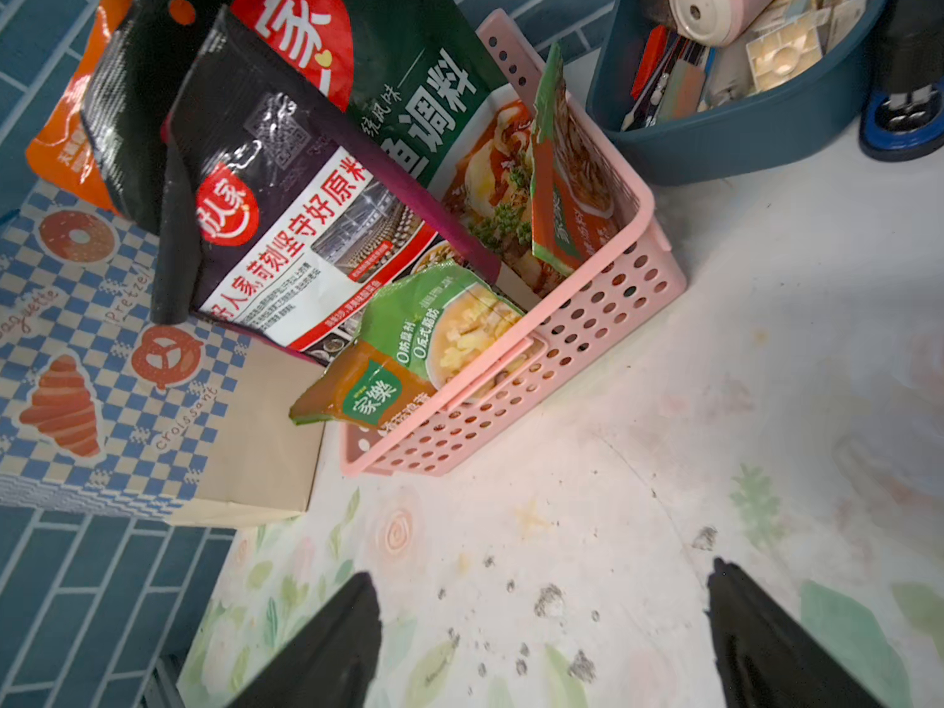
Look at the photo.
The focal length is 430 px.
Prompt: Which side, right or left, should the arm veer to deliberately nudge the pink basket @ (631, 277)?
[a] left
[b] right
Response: b

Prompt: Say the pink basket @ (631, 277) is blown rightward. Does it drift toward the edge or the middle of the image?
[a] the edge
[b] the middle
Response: a

